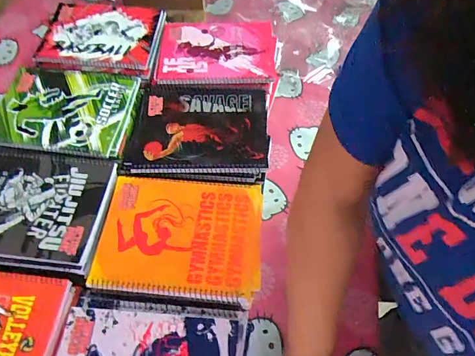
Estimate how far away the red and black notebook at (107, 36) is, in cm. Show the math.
Endpoints: (44, 34), (158, 47)
True size ≈ 20.6 cm
Size in pixels = sqrt((158 - 44)^2 + (47 - 34)^2) = 115 px
Focal length ≈ 360 px
Depth = focal length * true size / size in pixels = 360 * 20.6 / 115 = 64.5 cm
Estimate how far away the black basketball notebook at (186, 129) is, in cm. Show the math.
Endpoints: (125, 142), (268, 142)
True size ≈ 22.3 cm
Size in pixels = 268 - 125 = 143 px
Depth = focal length * true size / size in pixels = 360 * 22.3 / 143 = 56.1 cm
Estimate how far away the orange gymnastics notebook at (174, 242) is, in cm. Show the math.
Endpoints: (95, 250), (260, 249)
True size ≈ 21.9 cm
Size in pixels = sqrt((260 - 95)^2 + (250 - 249)^2) = 165 px
Depth = focal length * true size / size in pixels = 360 * 21.9 / 165 = 47.8 cm
